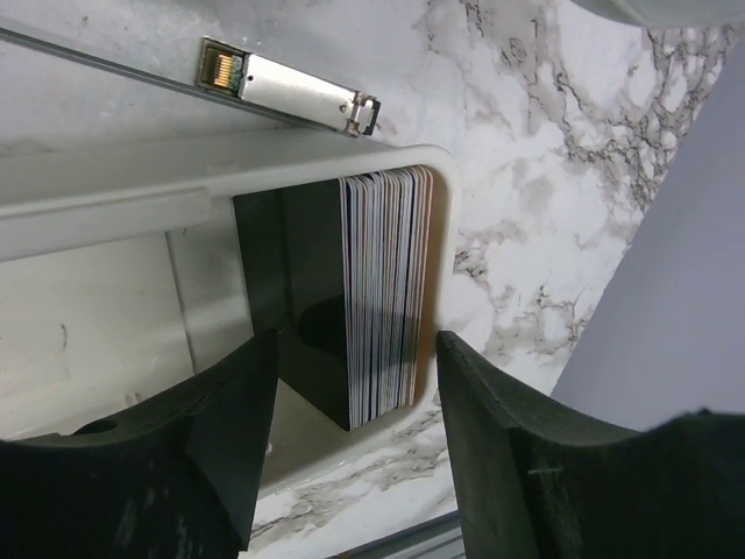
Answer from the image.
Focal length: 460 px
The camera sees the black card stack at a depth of 11.9 cm.
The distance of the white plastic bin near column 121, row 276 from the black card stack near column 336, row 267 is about 7.4 cm.
